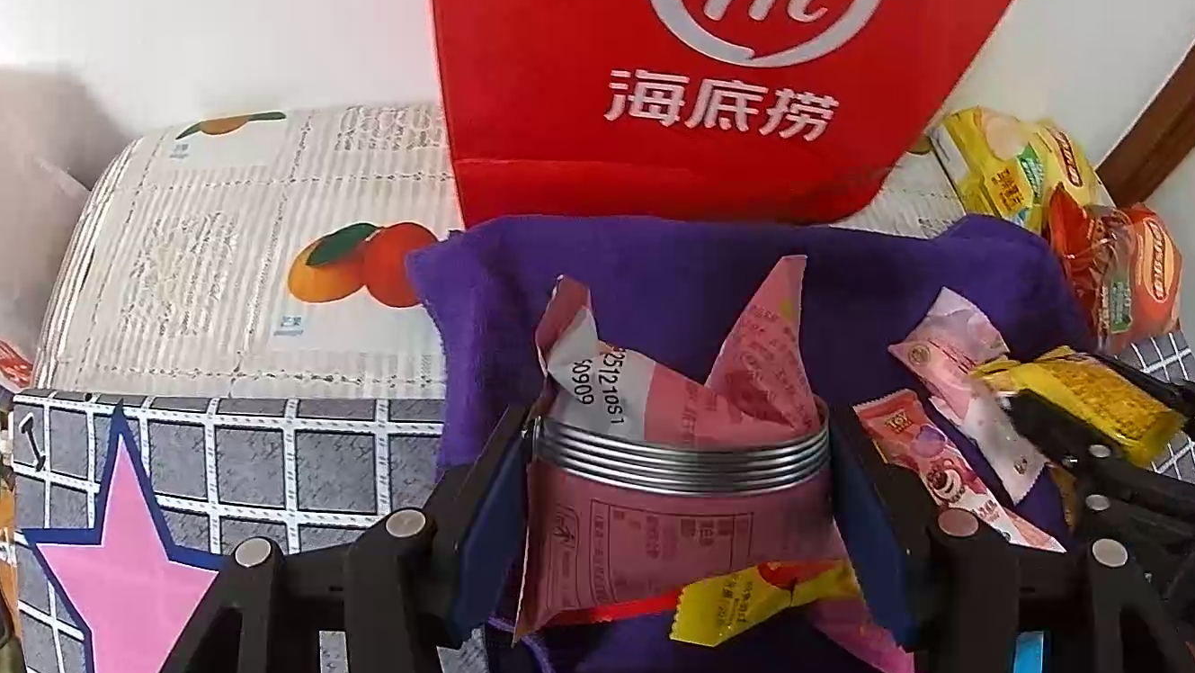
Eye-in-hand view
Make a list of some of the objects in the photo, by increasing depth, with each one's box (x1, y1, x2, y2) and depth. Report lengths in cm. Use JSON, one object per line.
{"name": "pink snack package", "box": [515, 256, 837, 637], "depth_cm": 9.3}
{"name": "pink snack package", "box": [854, 390, 1063, 552], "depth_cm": 24.0}
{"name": "pink snack package", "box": [889, 288, 1046, 503], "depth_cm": 26.9}
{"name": "red snack package", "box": [1047, 187, 1182, 354], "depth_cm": 29.4}

